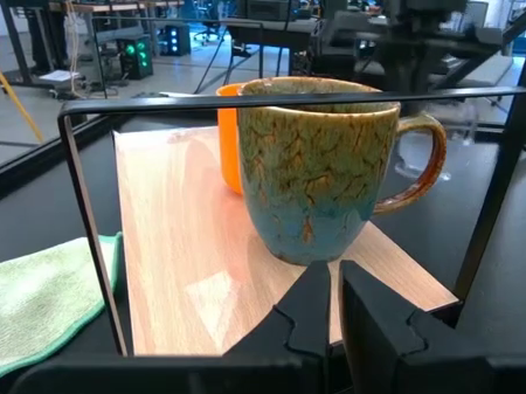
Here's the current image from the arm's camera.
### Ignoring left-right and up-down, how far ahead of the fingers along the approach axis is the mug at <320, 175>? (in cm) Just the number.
11.6

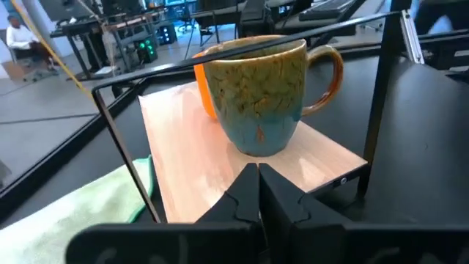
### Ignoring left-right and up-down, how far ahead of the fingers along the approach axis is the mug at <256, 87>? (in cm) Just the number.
11.3

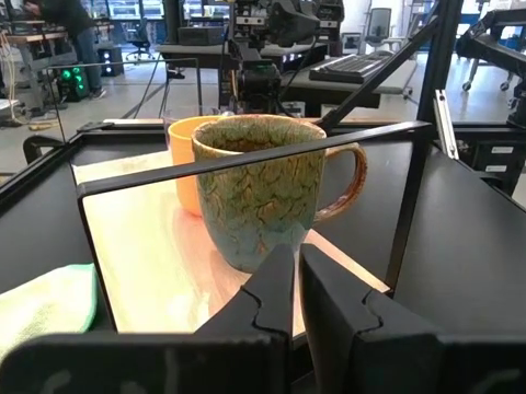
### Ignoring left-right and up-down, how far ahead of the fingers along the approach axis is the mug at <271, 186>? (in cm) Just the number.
13.7

